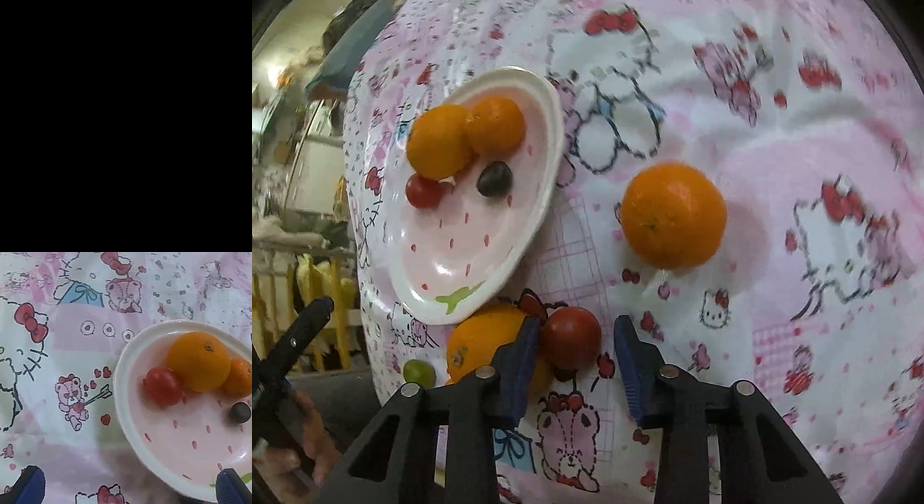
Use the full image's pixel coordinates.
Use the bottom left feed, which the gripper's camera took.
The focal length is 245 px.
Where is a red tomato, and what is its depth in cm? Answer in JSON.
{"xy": [162, 386], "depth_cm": 21.9}
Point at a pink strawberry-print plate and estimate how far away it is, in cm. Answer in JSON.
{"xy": [208, 444], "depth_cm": 22.8}
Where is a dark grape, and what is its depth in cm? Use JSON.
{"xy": [240, 412], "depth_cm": 23.5}
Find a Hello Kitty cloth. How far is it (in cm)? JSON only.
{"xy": [9, 388], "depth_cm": 18.6}
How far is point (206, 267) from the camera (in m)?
0.322
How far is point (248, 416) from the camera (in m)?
0.235
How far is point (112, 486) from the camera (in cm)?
19.3
